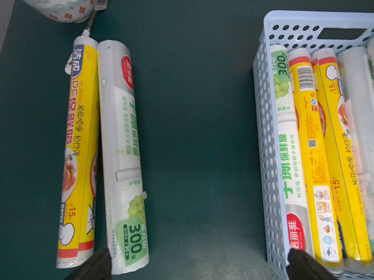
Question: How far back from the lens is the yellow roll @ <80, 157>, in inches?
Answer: 9.6

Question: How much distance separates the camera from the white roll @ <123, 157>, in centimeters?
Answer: 23.6

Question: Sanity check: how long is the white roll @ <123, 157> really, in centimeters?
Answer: 29.7

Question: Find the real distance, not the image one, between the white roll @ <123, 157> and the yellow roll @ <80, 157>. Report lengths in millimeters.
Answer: 61

